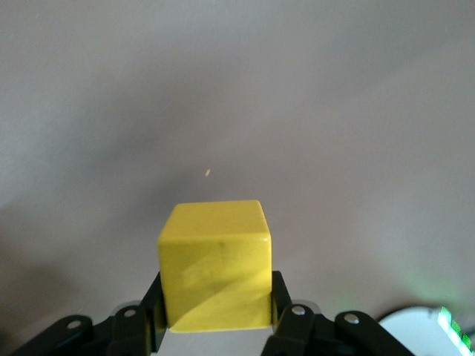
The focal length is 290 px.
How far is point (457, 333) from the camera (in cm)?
56.5
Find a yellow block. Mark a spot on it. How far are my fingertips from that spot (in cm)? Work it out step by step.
Where the fingertips would meet: pixel (220, 283), depth ≈ 16.4 cm
Yellow block: pixel (215, 265), depth ≈ 12.4 cm
Ahead = object depth − fingertip depth = 12.4 − 16.4 = -4.0 cm
Right of the fingertips ≈ 0.1 cm
Down from the fingertips ≈ -2.2 cm
Total distance = √(ahead² + right² + down²) = √((-4.0)² + 0.1² + (-2.2)²) = 4.6 cm
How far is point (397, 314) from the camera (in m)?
0.540
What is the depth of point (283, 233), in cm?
42.1
